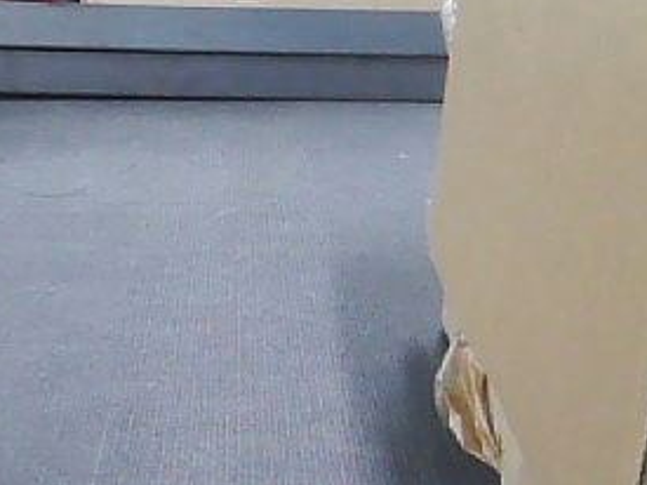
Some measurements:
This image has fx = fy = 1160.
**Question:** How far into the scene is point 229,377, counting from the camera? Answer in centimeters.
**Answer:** Around 50.4 centimeters

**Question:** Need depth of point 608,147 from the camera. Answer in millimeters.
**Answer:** Around 286 millimeters

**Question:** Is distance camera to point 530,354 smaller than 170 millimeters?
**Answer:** No

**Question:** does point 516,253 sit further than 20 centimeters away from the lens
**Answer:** Yes

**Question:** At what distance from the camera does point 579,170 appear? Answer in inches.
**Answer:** Around 12.1 inches

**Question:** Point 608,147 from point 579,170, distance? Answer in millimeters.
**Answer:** Around 23 millimeters

